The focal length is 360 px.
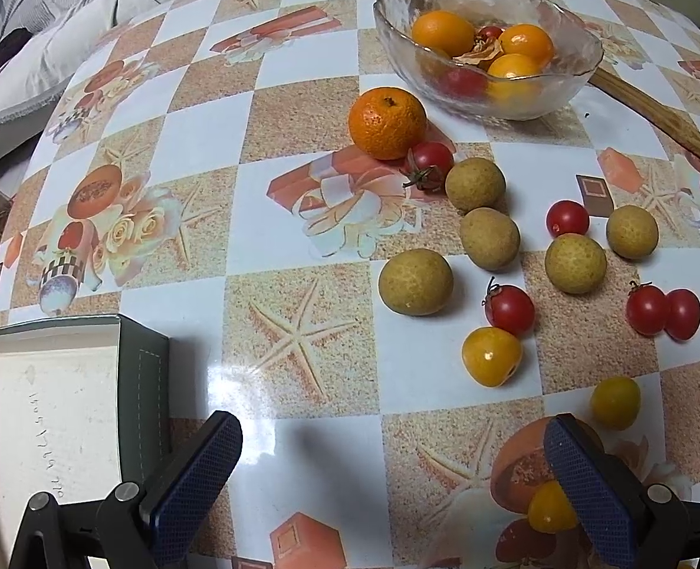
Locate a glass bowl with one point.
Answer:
(505,101)

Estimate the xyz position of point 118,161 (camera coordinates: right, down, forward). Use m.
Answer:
(-0.161, -0.086, 0.203)

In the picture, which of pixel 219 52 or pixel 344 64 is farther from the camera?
pixel 219 52

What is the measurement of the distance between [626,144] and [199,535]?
0.310 metres

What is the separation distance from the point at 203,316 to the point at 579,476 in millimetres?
155

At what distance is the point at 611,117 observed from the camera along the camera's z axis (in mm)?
172

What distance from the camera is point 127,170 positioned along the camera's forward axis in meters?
0.198

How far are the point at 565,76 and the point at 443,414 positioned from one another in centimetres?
15.7

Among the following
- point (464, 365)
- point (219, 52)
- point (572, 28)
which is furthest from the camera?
point (219, 52)

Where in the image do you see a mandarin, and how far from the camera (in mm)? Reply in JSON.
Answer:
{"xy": [386, 123], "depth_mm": 148}

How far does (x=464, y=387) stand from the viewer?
0.132 m

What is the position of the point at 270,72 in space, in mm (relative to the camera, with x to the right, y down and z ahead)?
(-56, -141, 209)

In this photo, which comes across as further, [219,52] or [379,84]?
[219,52]

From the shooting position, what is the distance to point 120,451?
102 mm

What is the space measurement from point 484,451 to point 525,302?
0.195 ft

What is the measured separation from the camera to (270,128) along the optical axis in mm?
190

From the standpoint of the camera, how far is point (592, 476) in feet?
0.212

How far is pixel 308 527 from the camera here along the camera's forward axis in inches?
4.71

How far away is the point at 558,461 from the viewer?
0.085 m
